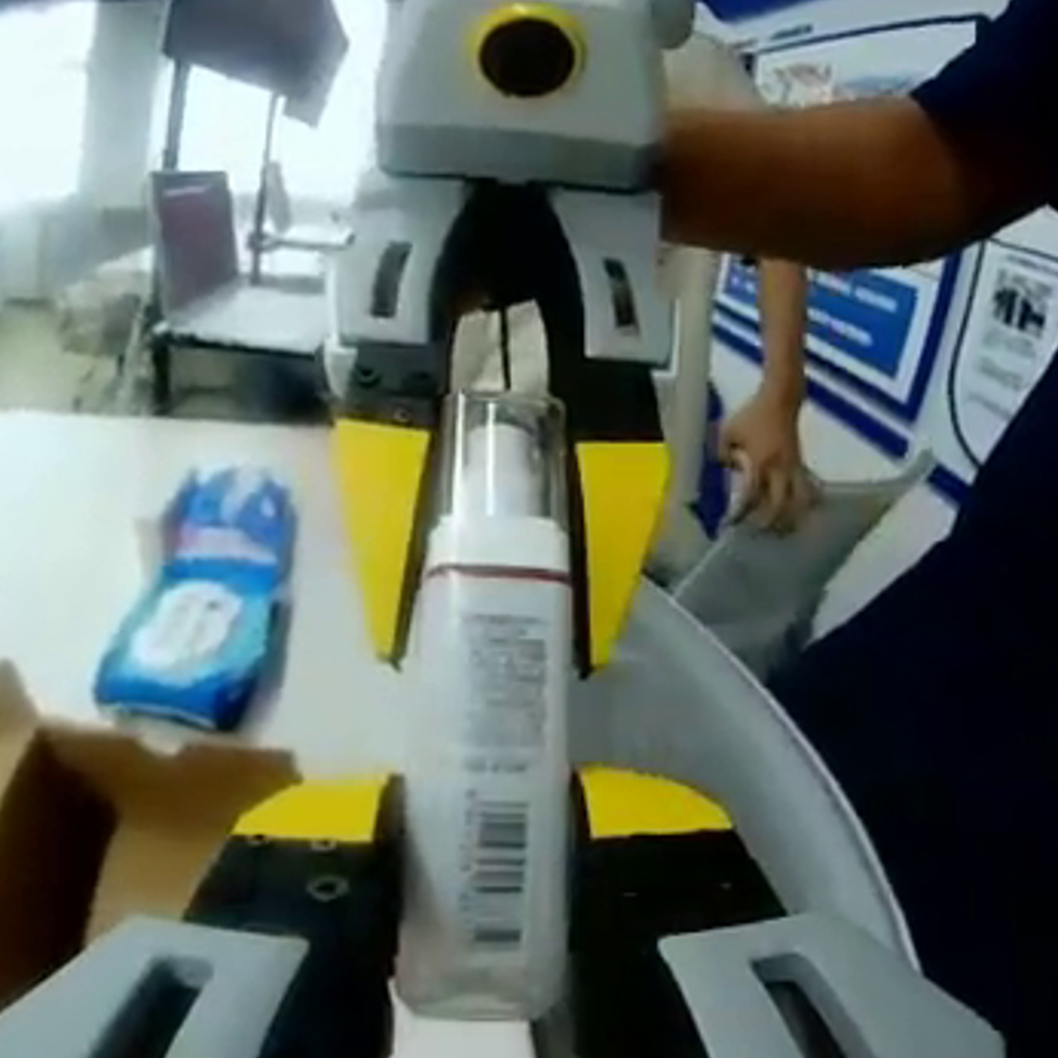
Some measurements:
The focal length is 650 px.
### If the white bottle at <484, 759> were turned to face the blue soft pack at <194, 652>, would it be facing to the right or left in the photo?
Left.

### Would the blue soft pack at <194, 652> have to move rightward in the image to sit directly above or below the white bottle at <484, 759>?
Yes.

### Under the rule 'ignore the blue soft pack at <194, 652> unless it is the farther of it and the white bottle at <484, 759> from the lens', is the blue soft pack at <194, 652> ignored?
No.

